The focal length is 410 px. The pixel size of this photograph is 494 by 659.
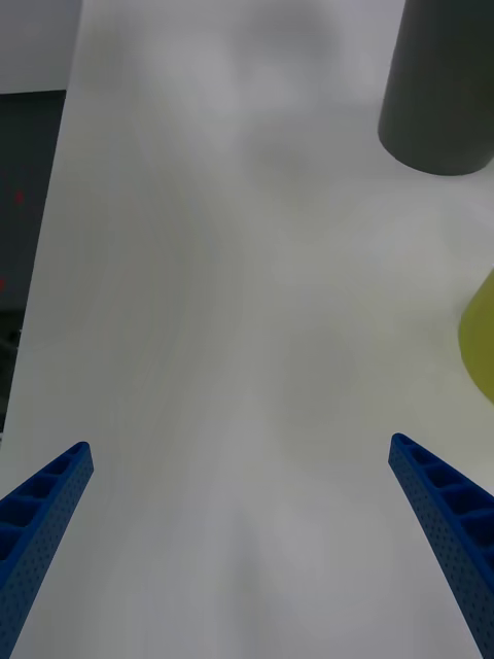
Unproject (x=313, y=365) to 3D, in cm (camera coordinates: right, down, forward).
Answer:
(6.7, 3.1, 38.7)

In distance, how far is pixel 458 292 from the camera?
16.92 inches

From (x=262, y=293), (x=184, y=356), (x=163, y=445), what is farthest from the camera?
(x=262, y=293)

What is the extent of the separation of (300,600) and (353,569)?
47 mm

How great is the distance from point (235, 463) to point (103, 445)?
113 millimetres

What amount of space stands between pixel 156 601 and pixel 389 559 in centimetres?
17.8

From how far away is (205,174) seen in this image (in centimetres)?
50.8

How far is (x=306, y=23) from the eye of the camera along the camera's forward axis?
0.708m

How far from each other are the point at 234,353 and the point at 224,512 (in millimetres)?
141

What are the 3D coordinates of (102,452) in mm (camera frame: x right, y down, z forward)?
(-119, 101, 341)

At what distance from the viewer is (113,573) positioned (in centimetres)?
29.8

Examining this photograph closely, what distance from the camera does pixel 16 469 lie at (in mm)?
333

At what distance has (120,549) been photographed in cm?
30.6

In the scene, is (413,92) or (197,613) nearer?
(197,613)

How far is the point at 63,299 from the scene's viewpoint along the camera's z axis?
41.5 centimetres

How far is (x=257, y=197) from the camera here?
0.492 metres

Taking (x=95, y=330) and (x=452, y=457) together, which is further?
(x=95, y=330)

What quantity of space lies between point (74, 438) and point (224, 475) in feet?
0.437

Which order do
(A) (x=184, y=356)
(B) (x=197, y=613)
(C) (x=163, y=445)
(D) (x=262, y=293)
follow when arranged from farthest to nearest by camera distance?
(D) (x=262, y=293) > (A) (x=184, y=356) > (C) (x=163, y=445) > (B) (x=197, y=613)

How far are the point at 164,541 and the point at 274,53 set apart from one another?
2.360 ft

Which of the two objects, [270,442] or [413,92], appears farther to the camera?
[413,92]

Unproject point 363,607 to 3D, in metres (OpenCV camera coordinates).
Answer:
(0.089, 0.202, 0.294)

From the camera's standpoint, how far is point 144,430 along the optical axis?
0.351 m
